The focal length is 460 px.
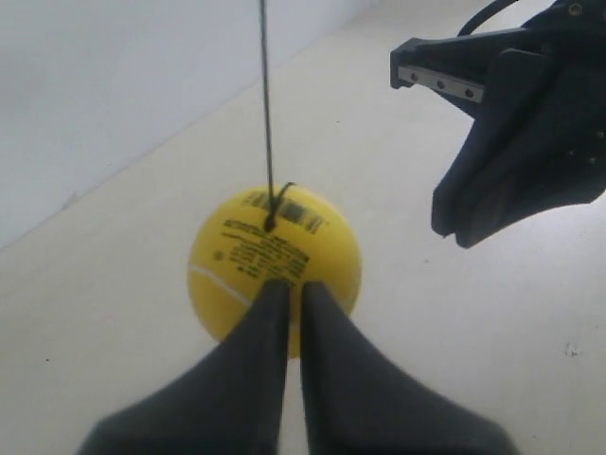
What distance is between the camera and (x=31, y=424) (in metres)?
0.30

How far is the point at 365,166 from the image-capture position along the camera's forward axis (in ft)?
1.72

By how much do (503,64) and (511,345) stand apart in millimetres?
226

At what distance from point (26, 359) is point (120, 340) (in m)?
0.07

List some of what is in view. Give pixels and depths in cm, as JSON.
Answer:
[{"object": "ball", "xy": [312, 251], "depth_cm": 14.4}]

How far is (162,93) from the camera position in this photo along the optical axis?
1.791 feet

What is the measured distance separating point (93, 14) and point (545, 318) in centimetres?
45.9

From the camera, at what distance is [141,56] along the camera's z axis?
1.644 ft

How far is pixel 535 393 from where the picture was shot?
1.012ft

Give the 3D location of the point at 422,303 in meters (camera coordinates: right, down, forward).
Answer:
(0.096, 0.077, 0.369)

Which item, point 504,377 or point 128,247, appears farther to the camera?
point 128,247

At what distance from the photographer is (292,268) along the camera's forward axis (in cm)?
14.2

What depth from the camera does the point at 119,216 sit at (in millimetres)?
468

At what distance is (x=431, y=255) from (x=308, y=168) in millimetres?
179

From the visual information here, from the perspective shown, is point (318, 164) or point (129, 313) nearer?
point (129, 313)

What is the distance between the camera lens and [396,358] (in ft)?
1.09

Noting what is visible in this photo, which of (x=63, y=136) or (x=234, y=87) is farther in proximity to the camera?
(x=234, y=87)

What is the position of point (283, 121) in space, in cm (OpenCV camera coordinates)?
(-2.3, -11.1, 61.3)
